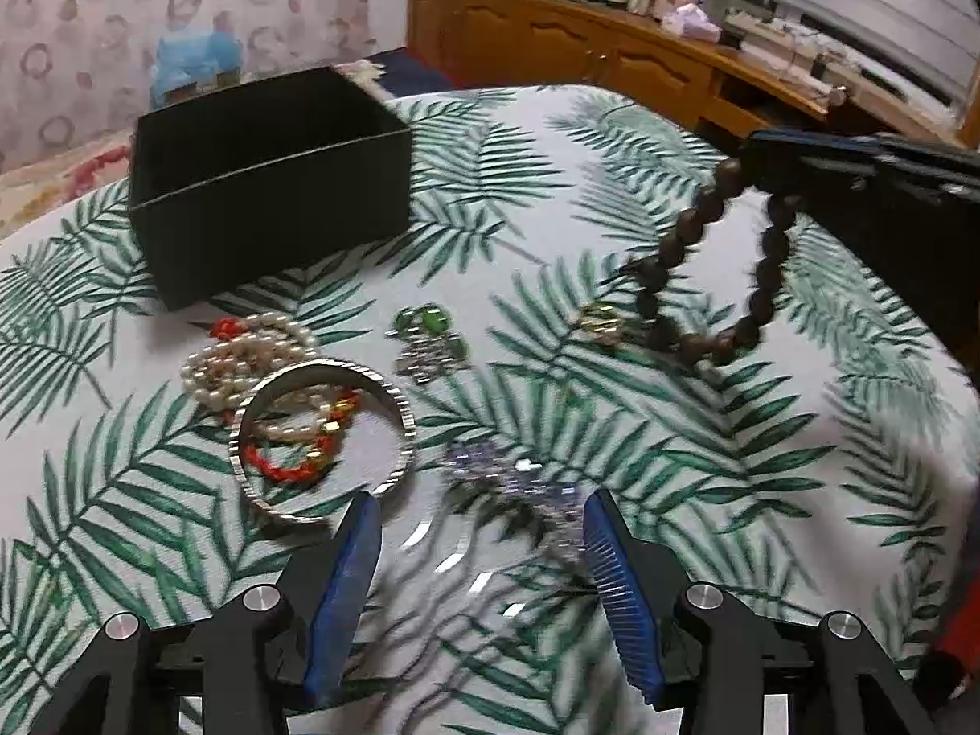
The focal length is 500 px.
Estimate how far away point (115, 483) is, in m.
0.14
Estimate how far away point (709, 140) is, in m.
1.16
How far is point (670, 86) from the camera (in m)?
1.12
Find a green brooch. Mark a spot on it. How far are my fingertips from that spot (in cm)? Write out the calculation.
Where the fingertips would meet: at (483, 507), depth: about 13.1 cm
Green brooch: at (429, 334), depth: about 19.5 cm
Forward = object depth - fingertip depth = 19.5 - 13.1 = 6.4 cm
Right of the fingertips: about -2.1 cm
Down from the fingertips: about -5.2 cm
Straight-line distance = sqrt(forward^2 + right^2 + down^2) = sqrt(6.4^2 + (-2.1)^2 + (-5.2)^2) = 8.5 cm
